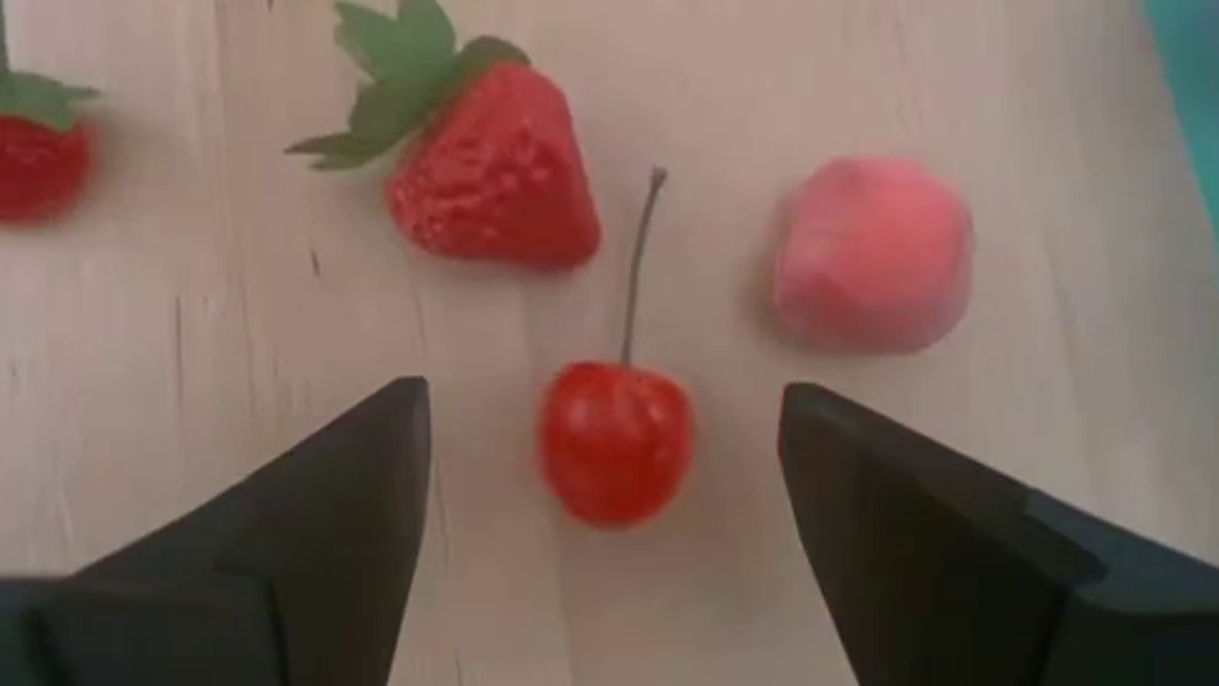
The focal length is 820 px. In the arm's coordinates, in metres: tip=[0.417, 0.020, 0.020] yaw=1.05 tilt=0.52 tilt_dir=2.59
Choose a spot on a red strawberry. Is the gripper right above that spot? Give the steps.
Red strawberry: at (491, 201)
Spot straight below the gripper: (605, 441)
Error right in the picture ≈ -0.017 m
Error up in the picture ≈ 0.033 m
Picture right, in the arm's axes = (cos(yaw), sin(yaw)) = (cos(1.05), sin(1.05)) = (0.498, 0.867)
Picture up, in the arm's axes = (-sin(yaw), cos(yaw)) = (-0.867, 0.498)
Move = error right × picture right + error up × picture up = -0.017 × (0.498, 0.867) + 0.033 × (-0.867, 0.498) = (-0.037, 0.002) m
Goal = tip + move = (0.417, 0.020) + (-0.037, 0.002) = (0.380, 0.022) m
Length of the move = √((-0.037)² + 0.002²) = 0.037 m
Lined up (within 0.02 m)? 0.037 ≥ 0.02, so no
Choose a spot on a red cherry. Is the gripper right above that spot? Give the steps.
Red cherry: at (619, 414)
Spot straight below the gripper: (605, 441)
Error right in the picture ≈ 0.002 m
Error up in the picture ≈ 0.003 m
Picture right, in the arm's axes = (cos(yaw), sin(yaw)) = (cos(1.05), sin(1.05)) = (0.498, 0.867)
Picture up, in the arm's axes = (-sin(yaw), cos(yaw)) = (-0.867, 0.498)
Move = error right × picture right + error up × picture up = 0.002 × (0.498, 0.867) + 0.003 × (-0.867, 0.498) = (-0.002, 0.003) m
Goal = tip + move = (0.417, 0.020) + (-0.002, 0.003) = (0.415, 0.023) m
Length of the move = √((-0.002)² + 0.003²) = 0.004 m
Lined up (within 0.02 m)? 0.004 < 0.02, so yes
